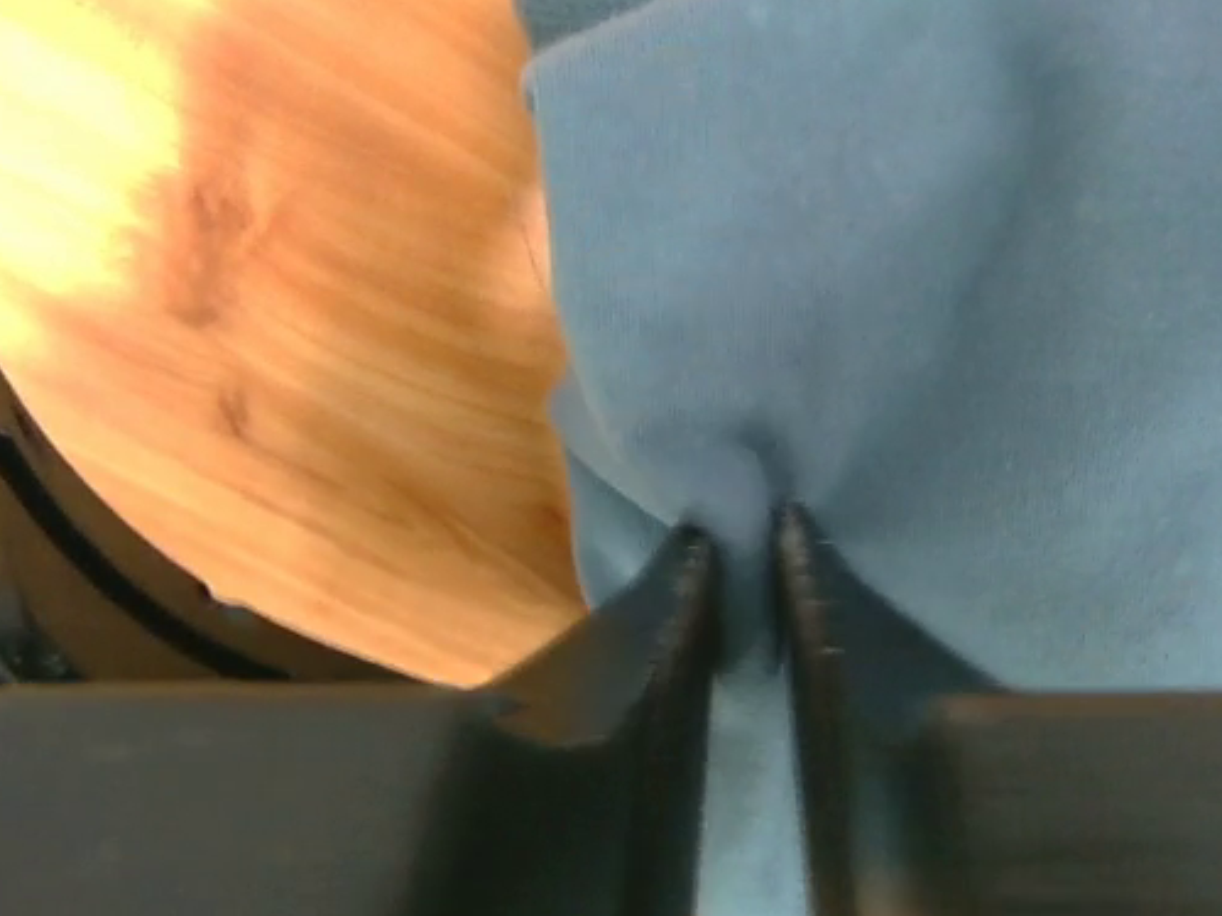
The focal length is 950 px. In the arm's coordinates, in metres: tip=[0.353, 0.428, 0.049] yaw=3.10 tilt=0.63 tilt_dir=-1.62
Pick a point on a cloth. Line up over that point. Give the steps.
Cloth: pixel (1073, 231)
Spot straight below the gripper: (749, 534)
Gap right in the picture ≈ 0.052 m
Gap up in the picture ≈ 0.046 m
Picture right, in the arm's axes = (cos(yaw), sin(yaw)) = (cos(3.10), sin(3.10)) = (-0.999, 0.042)
Picture up, in the arm's axes = (-sin(yaw), cos(yaw)) = (-0.042, -0.999)
Move = gap right × picture right + gap up × picture up = 0.052 × (-0.999, 0.042) + 0.046 × (-0.042, -0.999) = (-0.054, -0.044) m
Goal = tip + move = (0.353, 0.428) + (-0.054, -0.044) = (0.299, 0.384) m
Length of the move = √((-0.054)² + (-0.044)²) = 0.070 m
Lined up to begin with (within 0.02 m)? 0.070 ≥ 0.02, so no
